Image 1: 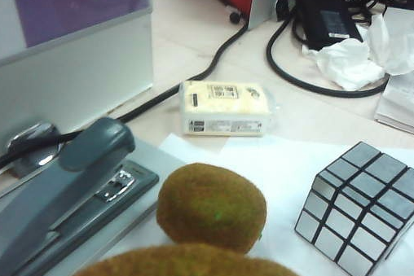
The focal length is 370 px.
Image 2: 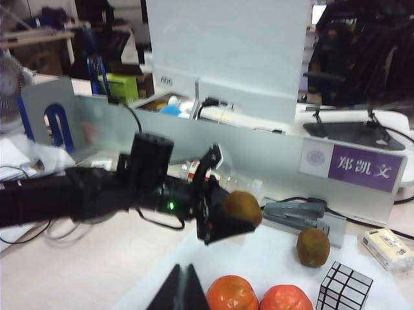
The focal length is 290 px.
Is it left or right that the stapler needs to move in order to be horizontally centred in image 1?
right
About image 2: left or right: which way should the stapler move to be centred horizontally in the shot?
left
